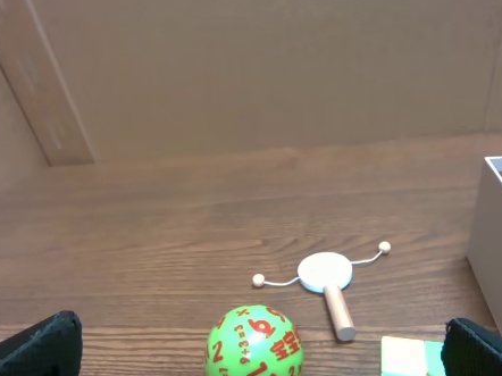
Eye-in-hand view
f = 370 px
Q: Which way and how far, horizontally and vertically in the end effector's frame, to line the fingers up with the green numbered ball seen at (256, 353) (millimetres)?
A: left 5, down 105
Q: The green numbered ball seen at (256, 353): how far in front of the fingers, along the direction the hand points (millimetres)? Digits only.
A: 84
